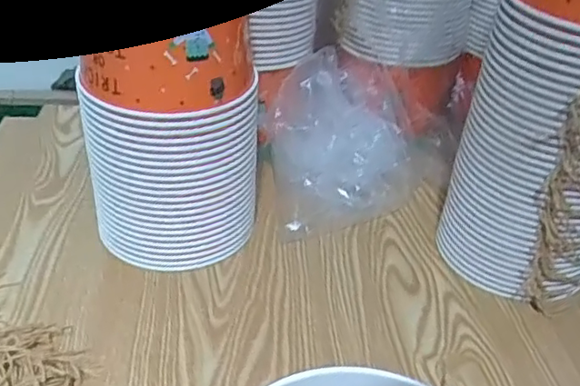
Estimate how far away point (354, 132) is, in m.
0.68
